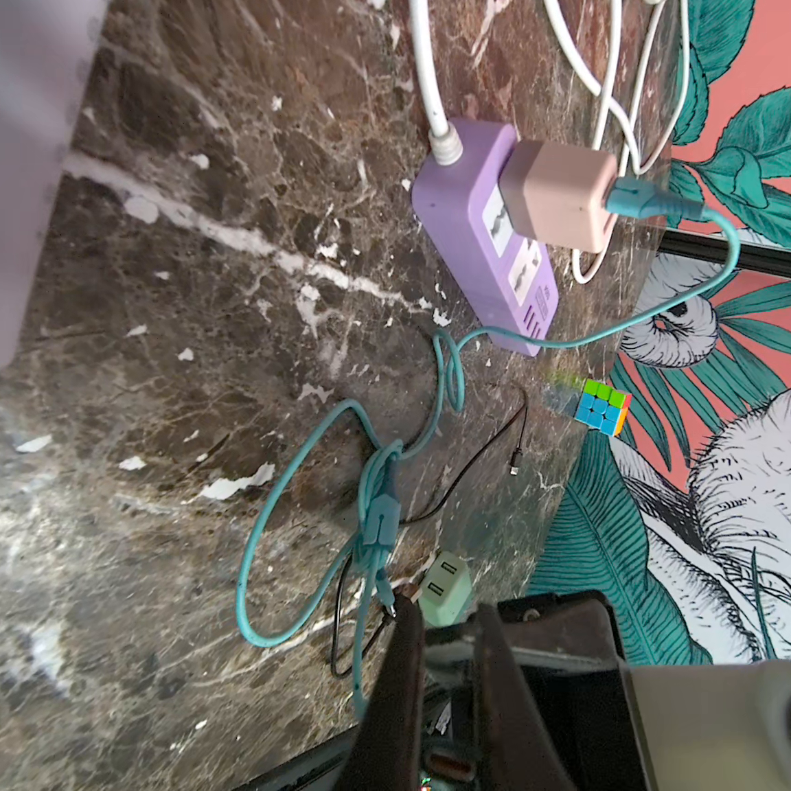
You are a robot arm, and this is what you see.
Gripper frame: the pink adapter at (560,195)'s up/down offset from the tool axis? No need to be exact. Spell it out.
six centimetres up
The pink adapter at (560,195), relative to the gripper: left side or right side?
right
Distance from the jaw tips to the pink adapter at (560,195) along the approach axis? No need to be exact. Spell it out.
fourteen centimetres
